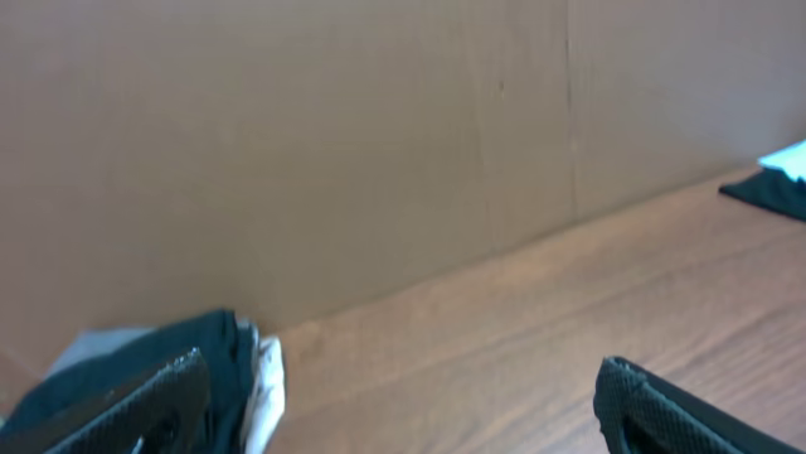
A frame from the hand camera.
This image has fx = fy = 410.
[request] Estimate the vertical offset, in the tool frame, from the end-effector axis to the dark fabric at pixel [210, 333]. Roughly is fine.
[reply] Down: 9 in.
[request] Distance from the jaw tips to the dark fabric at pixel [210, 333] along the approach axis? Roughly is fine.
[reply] 11 in.
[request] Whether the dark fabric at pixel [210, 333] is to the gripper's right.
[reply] No.
